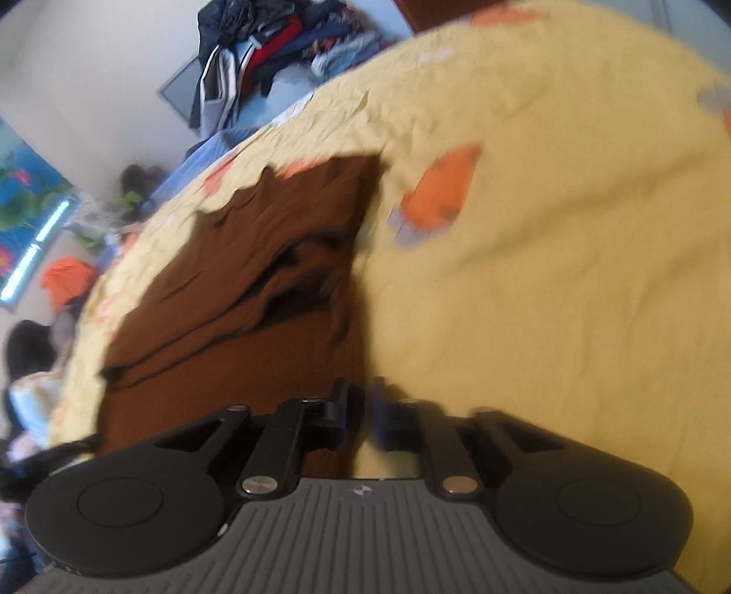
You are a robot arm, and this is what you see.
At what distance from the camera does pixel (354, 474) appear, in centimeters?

Approximately 13.3 centimeters

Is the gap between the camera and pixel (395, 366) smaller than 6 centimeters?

No

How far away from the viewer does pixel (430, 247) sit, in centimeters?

Approximately 18.2 centimeters

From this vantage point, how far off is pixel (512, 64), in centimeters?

Approximately 23.9 centimeters

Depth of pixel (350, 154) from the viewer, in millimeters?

Approximately 277 millimeters

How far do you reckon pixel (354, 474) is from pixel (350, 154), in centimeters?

Approximately 25.0 centimeters

